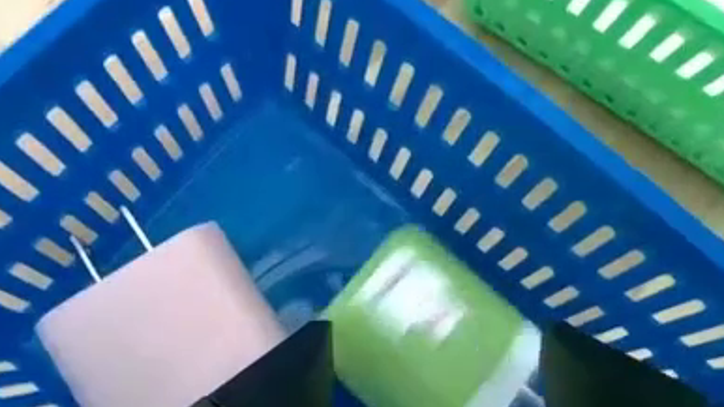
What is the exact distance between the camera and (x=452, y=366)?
4.42 inches

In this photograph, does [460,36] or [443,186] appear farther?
[443,186]

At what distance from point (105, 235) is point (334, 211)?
5.4 centimetres

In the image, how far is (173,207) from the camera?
0.15m

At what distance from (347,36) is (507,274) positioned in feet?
0.22

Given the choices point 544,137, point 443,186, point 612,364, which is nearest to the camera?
point 612,364

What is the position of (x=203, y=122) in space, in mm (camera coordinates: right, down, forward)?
(-38, -19, 146)

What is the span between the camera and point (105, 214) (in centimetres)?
13.5

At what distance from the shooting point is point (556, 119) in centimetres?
10.4

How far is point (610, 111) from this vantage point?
0.559 feet

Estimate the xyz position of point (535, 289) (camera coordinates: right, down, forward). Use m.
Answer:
(0.041, 0.020, 0.142)

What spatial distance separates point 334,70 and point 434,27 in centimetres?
3.4

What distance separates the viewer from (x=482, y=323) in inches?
4.54

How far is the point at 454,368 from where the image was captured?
112 millimetres

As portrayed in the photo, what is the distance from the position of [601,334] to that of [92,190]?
11.6 cm

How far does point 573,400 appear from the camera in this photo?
3.40 inches

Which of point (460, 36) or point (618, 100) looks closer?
point (460, 36)

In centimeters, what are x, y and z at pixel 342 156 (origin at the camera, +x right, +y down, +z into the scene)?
(-0.5, -1.2, 15.7)

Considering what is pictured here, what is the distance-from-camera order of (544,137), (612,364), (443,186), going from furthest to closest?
(443,186), (544,137), (612,364)

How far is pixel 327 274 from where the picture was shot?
0.489ft

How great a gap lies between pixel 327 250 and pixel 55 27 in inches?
3.02

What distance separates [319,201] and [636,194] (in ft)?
0.25

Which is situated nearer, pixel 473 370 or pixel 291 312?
pixel 473 370
